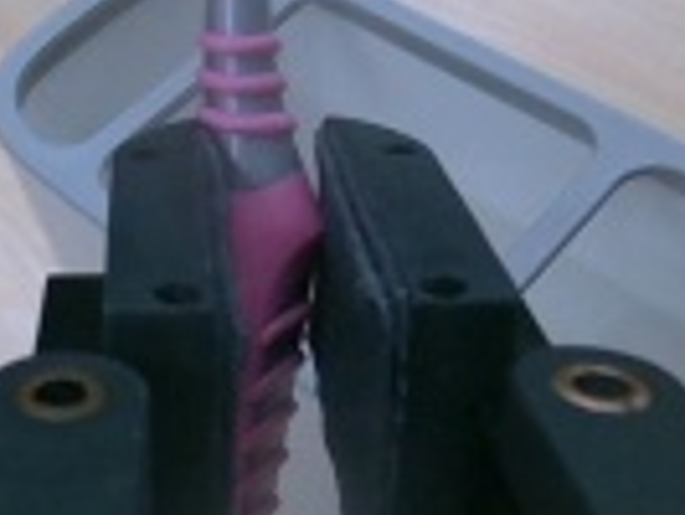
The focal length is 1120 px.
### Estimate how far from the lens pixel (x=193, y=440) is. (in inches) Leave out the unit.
3.1

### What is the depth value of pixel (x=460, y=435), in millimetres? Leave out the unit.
81

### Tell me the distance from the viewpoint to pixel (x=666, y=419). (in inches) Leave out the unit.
2.8

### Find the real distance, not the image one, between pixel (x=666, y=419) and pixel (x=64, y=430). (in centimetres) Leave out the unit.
3.6

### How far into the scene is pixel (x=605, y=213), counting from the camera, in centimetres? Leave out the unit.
21.9

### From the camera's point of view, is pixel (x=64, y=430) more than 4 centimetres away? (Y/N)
Y

